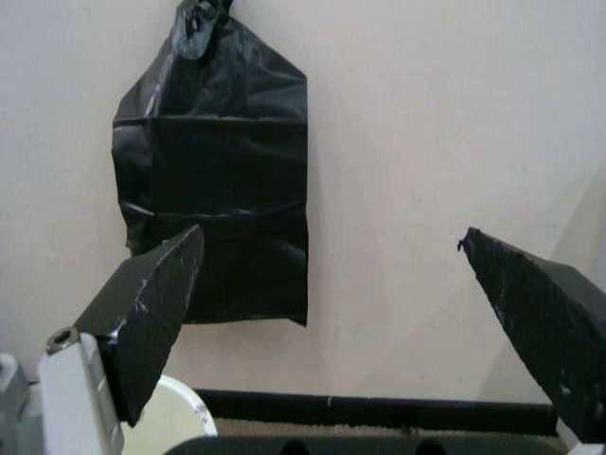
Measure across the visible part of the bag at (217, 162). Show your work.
Actual size: about 28.9 cm
Opposite edges: (115, 163), (306, 162)
Size in pixels = sqrt((306 - 115)^2 + (163 - 162)^2) = 191 px
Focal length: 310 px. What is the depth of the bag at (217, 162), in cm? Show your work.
Depth = focal length * actual size / size in pixels = 310 * 28.9 / 191 = 46.9 cm
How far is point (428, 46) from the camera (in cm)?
46.1
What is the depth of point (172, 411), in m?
0.34
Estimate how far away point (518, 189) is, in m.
0.49
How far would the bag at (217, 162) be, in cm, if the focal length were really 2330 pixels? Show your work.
Depth = focal length * actual size / size in pixels = 2330 * 28.9 / 191 = 352.5 cm
